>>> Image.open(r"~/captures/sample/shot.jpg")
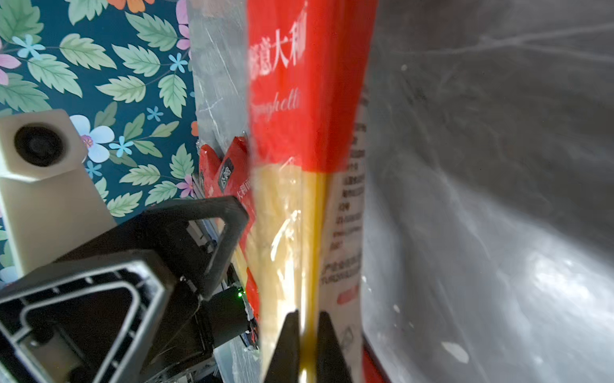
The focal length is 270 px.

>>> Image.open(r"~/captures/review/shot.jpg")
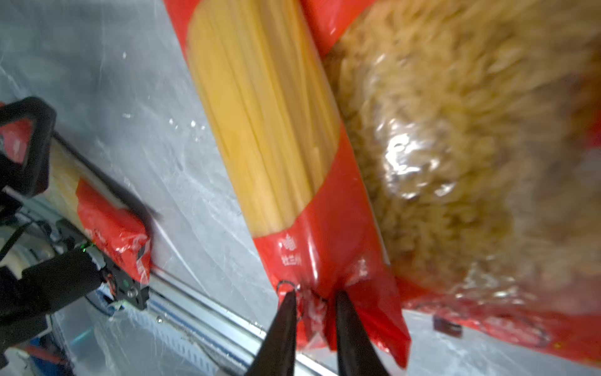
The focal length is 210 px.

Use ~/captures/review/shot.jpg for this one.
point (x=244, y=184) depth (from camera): 103 millimeters
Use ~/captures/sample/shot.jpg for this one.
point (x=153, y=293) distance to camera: 94 millimeters
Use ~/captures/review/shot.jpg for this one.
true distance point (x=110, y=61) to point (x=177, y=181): 121 millimeters
